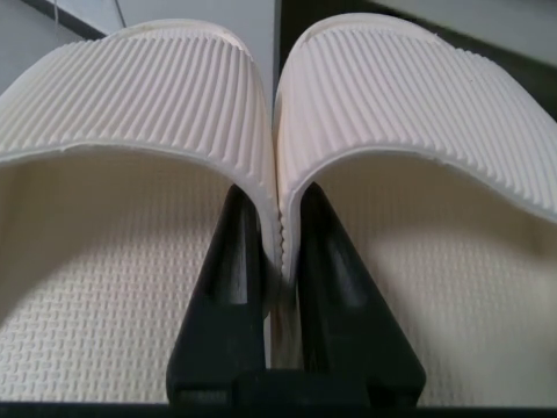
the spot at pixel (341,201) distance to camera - 14.0 cm
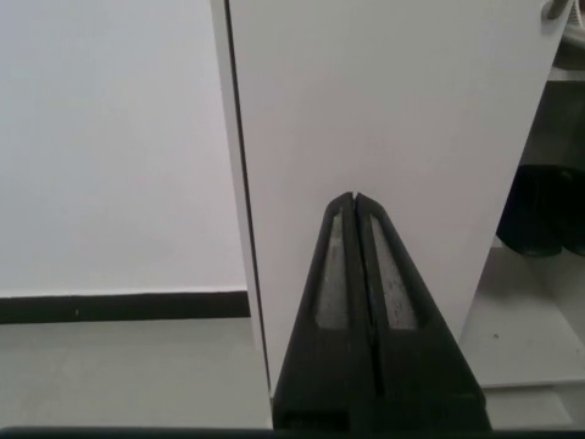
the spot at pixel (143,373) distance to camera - 78.7 cm
